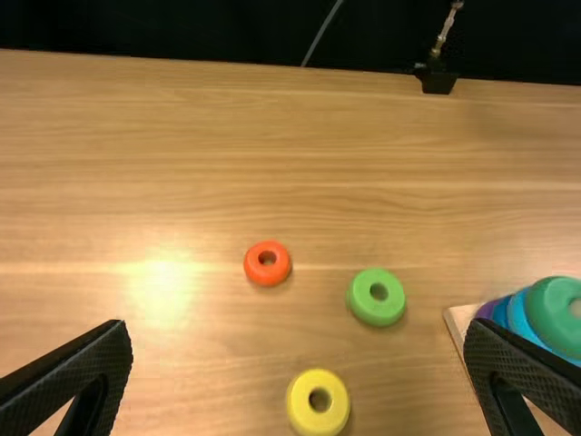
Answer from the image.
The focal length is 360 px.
Input: Estimate the depth separation of point (301, 31) relative to point (43, 349).
Output: roughly 31.8 centimetres
Input: What depth does the camera see point (546, 251) at?
Output: roughly 39.1 centimetres
Input: Between point (469, 232) and point (204, 265), which is further from where the shot was taken?
Output: point (469, 232)
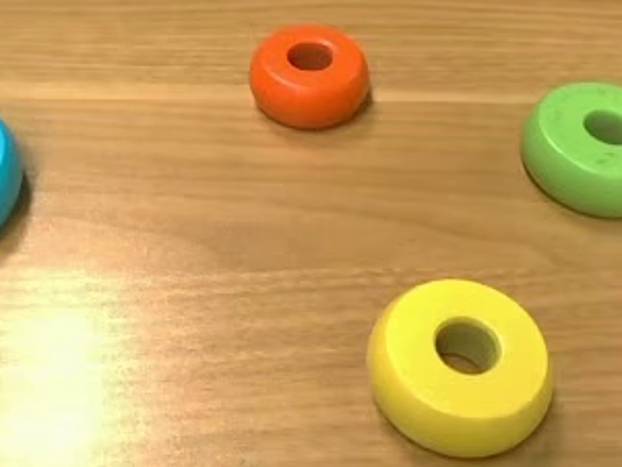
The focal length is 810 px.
Input: What depth does the camera see point (94, 34) at?
Output: roughly 32.0 centimetres
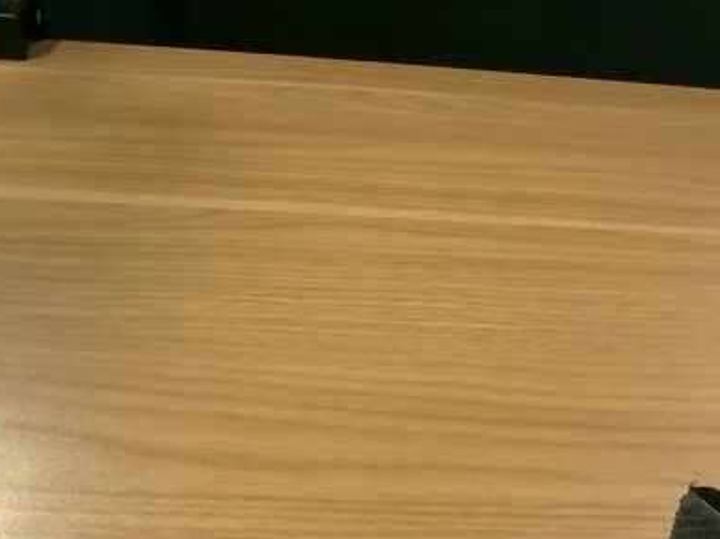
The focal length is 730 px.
Input: What depth does the camera see point (533, 227) at?
Output: roughly 42.8 centimetres
